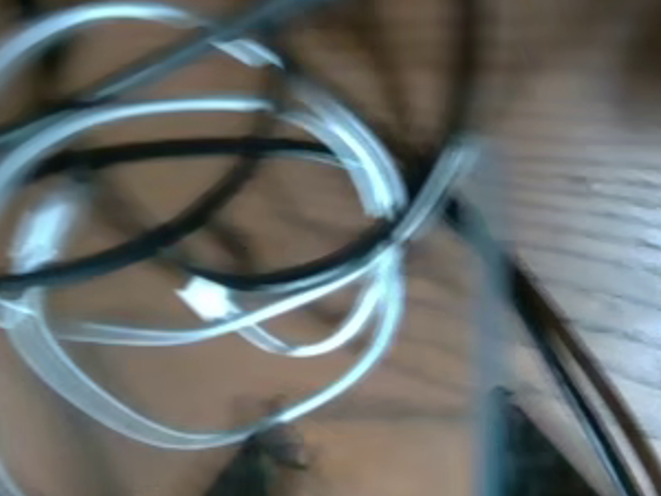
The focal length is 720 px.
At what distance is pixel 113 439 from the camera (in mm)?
340

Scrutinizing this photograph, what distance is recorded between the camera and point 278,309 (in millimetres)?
215

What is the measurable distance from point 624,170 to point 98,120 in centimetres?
17.2

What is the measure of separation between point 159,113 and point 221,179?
0.097 ft

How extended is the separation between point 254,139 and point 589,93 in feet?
0.31

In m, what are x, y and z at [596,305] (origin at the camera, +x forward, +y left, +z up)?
(0.142, -0.053, -0.011)

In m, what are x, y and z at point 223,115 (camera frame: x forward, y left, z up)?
(0.197, 0.029, 0.036)

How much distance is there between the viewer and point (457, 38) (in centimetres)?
13.9

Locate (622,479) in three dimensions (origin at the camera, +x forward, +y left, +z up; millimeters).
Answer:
(155, -64, -50)

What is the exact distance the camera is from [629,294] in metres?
0.14

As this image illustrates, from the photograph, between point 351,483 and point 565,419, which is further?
point 351,483

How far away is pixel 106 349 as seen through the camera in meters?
0.31

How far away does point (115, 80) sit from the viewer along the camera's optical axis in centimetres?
22.5

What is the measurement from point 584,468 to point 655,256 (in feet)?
0.19

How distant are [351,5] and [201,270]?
0.11 meters

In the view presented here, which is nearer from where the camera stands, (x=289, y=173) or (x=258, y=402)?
(x=289, y=173)

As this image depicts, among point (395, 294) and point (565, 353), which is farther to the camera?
point (395, 294)

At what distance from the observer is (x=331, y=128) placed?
6.76 inches

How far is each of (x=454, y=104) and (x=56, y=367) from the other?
27.6cm

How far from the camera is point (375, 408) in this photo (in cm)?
20.3

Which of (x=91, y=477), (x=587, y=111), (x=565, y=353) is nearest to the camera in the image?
(x=587, y=111)

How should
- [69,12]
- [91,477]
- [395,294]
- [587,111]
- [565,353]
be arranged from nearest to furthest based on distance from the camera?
[587,111] → [565,353] → [395,294] → [69,12] → [91,477]

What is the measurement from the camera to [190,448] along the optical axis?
291 mm
